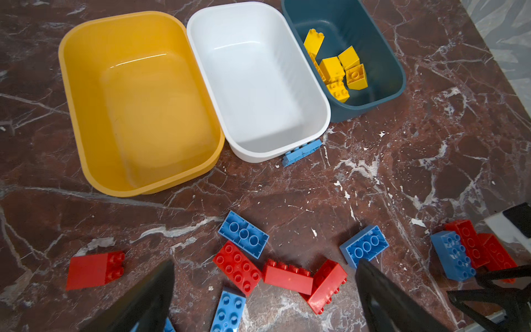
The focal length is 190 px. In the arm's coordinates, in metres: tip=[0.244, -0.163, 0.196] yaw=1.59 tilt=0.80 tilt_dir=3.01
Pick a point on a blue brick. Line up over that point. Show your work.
Blue brick: pixel (236, 230)
Spot straight below the gripper: (243, 247)
Gap right in the picture ≈ -0.010 m
Gap up in the picture ≈ 0.021 m
Picture right, in the arm's axes = (cos(yaw), sin(yaw)) = (cos(1.59), sin(1.59)) = (-0.019, 1.000)
Picture up, in the arm's axes = (-sin(yaw), cos(yaw)) = (-1.000, -0.019)
Move = gap right × picture right + gap up × picture up = -0.010 × (-0.019, 1.000) + 0.021 × (-1.000, -0.019) = (-0.021, -0.010) m
Goal = tip + move = (0.244, -0.163) + (-0.021, -0.010) = (0.223, -0.173) m
Distance to move = √((-0.021)² + (-0.010)²) = 0.023 m
Lined up already (within 0.02 m)? 0.023 ≥ 0.02, so no
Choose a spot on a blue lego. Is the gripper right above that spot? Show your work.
Blue lego: pixel (367, 243)
Spot straight below the gripper: (243, 247)
Gap right in the picture ≈ 0.186 m
Gap up in the picture ≈ 0.001 m
Picture right, in the arm's axes = (cos(yaw), sin(yaw)) = (cos(1.59), sin(1.59)) = (-0.019, 1.000)
Picture up, in the arm's axes = (-sin(yaw), cos(yaw)) = (-1.000, -0.019)
Move = gap right × picture right + gap up × picture up = 0.186 × (-0.019, 1.000) + 0.001 × (-1.000, -0.019) = (-0.005, 0.186) m
Goal = tip + move = (0.244, -0.163) + (-0.005, 0.186) = (0.239, 0.023) m
Distance to move = √((-0.005)² + 0.186²) = 0.186 m
Lined up (within 0.02 m)? 0.186 ≥ 0.02, so no
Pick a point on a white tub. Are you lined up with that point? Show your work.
White tub: pixel (271, 106)
Spot straight below the gripper: (243, 247)
Gap right in the picture ≈ 0.046 m
Gap up in the picture ≈ 0.218 m
Picture right, in the arm's axes = (cos(yaw), sin(yaw)) = (cos(1.59), sin(1.59)) = (-0.019, 1.000)
Picture up, in the arm's axes = (-sin(yaw), cos(yaw)) = (-1.000, -0.019)
Move = gap right × picture right + gap up × picture up = 0.046 × (-0.019, 1.000) + 0.218 × (-1.000, -0.019) = (-0.219, 0.042) m
Goal = tip + move = (0.244, -0.163) + (-0.219, 0.042) = (0.025, -0.121) m
Distance to move = √((-0.219)² + 0.042²) = 0.223 m
Lined up (within 0.02 m)? 0.223 ≥ 0.02, so no
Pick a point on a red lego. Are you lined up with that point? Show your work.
Red lego: pixel (93, 270)
Spot straight below the gripper: (243, 247)
Gap right in the picture ≈ -0.171 m
Gap up in the picture ≈ -0.019 m
Picture right, in the arm's axes = (cos(yaw), sin(yaw)) = (cos(1.59), sin(1.59)) = (-0.019, 1.000)
Picture up, in the arm's axes = (-sin(yaw), cos(yaw)) = (-1.000, -0.019)
Move = gap right × picture right + gap up × picture up = -0.171 × (-0.019, 1.000) + (-0.019) × (-1.000, -0.019) = (0.022, -0.171) m
Goal = tip + move = (0.244, -0.163) + (0.022, -0.171) = (0.266, -0.334) m
Distance to move = √(0.022² + (-0.171)²) = 0.172 m
Lined up (within 0.02 m)? 0.172 ≥ 0.02, so no
